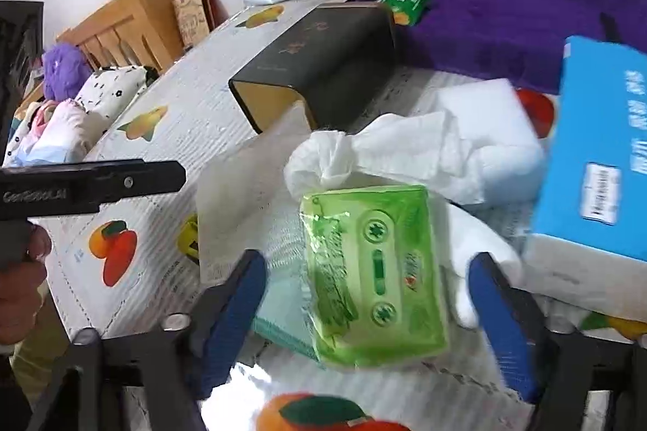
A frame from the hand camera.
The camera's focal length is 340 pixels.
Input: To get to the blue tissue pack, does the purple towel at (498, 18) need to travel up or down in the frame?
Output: down
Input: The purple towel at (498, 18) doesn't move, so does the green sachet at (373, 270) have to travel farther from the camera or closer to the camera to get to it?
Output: farther
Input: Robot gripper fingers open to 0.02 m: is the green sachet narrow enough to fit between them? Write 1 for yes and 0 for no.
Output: 0
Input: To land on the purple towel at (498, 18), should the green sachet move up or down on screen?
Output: up
